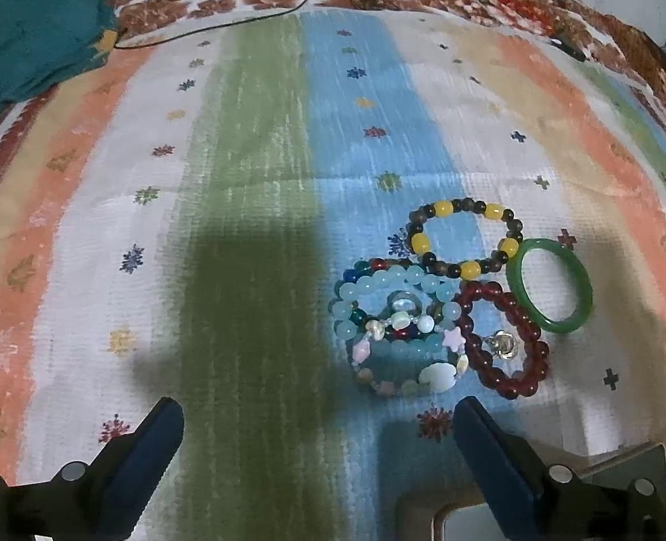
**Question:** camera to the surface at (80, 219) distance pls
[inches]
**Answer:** About 9.1 inches from the camera.

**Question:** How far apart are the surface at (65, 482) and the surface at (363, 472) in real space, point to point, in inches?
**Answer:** Approximately 5.6 inches.

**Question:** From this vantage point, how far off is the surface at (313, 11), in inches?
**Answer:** Approximately 17.6 inches.

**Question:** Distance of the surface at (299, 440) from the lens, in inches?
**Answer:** 6.4 inches, roughly.

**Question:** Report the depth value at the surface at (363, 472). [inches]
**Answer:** Somewhere near 6.1 inches.

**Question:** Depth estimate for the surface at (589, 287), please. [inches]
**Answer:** About 8.5 inches.

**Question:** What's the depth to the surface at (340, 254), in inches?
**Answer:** It's 8.8 inches away.

